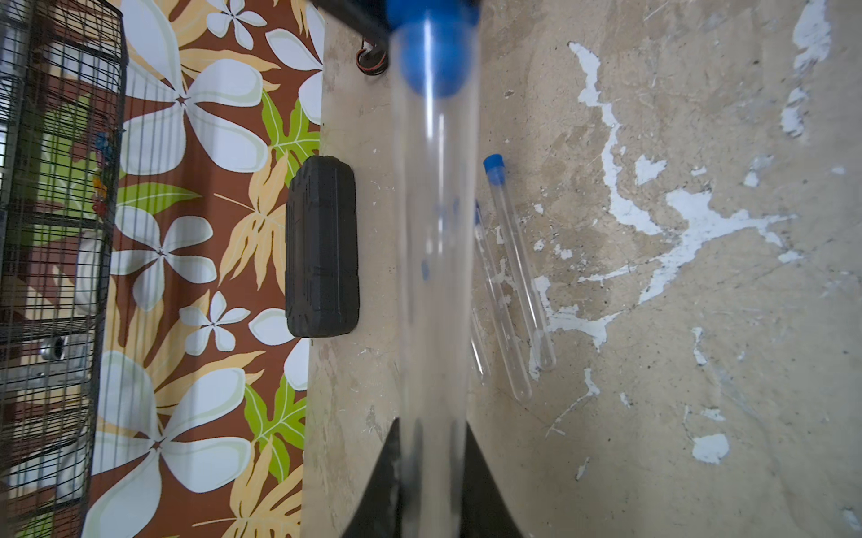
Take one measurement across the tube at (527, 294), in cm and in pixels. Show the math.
Actual size ≈ 16.2 cm
Edges: (494, 154), (546, 370)
Size in the image = √((546 − 494)² + (370 − 154)²) = 222 px
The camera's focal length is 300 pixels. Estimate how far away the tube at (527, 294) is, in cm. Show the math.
Depth = focal length × actual size ÷ size in the image = 300 × 16.2 ÷ 222 = 21.9 cm
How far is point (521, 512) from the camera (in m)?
0.23
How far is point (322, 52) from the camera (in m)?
0.64
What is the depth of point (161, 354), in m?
0.46
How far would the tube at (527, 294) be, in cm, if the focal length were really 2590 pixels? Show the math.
Depth = focal length × actual size ÷ size in the image = 2590 × 16.2 ÷ 222 = 189.0 cm
